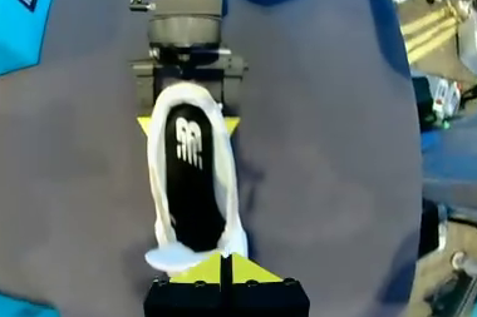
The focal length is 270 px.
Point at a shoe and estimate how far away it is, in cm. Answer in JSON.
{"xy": [188, 152], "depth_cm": 31.2}
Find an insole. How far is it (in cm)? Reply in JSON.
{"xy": [186, 193], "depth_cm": 30.6}
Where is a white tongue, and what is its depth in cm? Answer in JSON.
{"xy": [172, 258], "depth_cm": 25.7}
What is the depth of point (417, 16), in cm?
125.5
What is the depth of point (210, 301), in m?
0.08
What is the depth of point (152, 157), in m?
0.26
